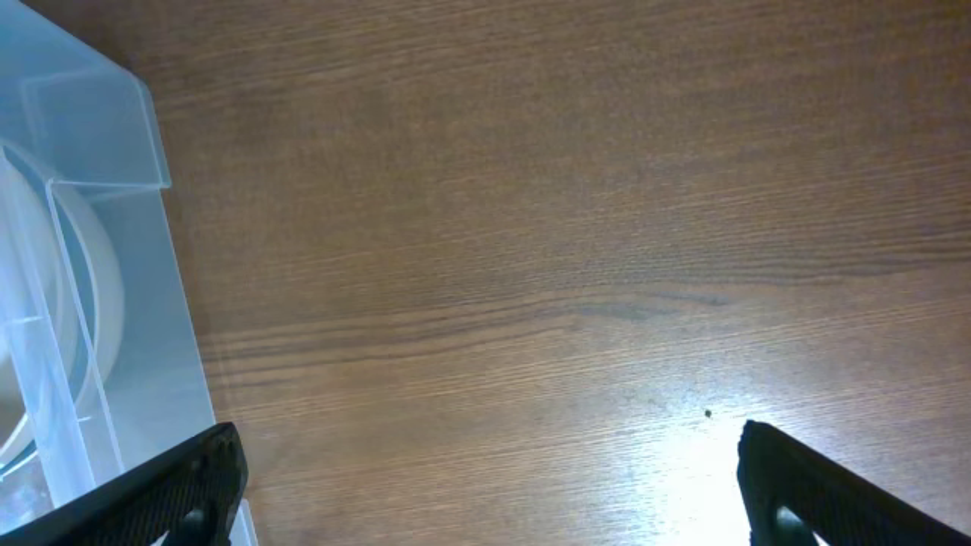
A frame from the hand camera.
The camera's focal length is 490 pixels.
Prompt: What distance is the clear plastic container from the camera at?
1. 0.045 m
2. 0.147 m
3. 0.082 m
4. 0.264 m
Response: 4

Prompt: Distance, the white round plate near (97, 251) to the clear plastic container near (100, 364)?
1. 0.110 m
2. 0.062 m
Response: 2

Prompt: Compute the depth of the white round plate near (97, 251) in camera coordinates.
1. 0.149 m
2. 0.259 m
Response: 2

